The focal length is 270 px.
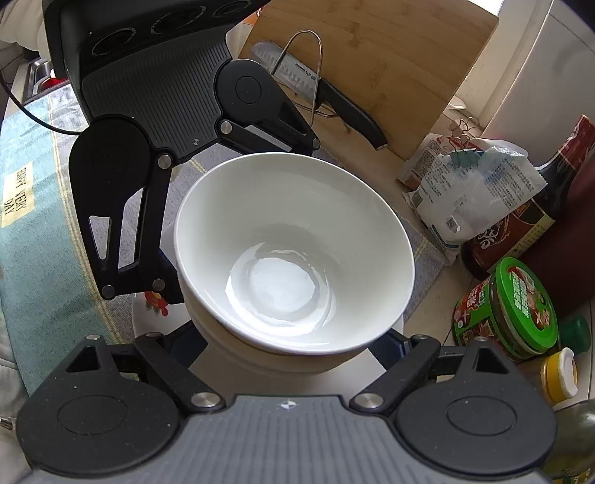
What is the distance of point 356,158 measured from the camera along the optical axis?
0.370 metres

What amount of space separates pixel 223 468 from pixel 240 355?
55 mm

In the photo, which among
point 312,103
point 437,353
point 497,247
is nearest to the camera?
point 437,353

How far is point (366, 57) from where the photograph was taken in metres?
0.285

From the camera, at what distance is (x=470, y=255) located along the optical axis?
0.287 meters

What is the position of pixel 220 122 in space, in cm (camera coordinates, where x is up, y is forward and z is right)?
(7.1, 13.2, -3.6)

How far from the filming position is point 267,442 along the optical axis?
43mm

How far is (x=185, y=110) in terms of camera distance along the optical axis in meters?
0.117

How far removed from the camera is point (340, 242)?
0.145 m

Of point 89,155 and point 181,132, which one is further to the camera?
point 181,132

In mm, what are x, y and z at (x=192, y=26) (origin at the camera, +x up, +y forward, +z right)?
(111, 93, -46)

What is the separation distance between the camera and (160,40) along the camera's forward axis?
8.9 cm

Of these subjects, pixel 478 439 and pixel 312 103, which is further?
pixel 312 103

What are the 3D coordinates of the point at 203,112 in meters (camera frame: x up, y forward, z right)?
(0.073, 0.124, -0.043)

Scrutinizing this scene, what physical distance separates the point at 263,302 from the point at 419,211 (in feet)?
0.882

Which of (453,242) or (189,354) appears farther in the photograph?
(453,242)

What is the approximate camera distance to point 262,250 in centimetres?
14.7

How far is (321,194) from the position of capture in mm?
142

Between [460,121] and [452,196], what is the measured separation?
103 mm

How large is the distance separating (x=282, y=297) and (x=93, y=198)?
10.2cm

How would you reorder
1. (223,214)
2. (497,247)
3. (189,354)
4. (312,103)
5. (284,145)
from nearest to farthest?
(189,354) → (223,214) → (284,145) → (497,247) → (312,103)

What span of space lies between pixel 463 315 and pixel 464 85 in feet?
1.238

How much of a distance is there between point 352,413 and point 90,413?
2.30 inches
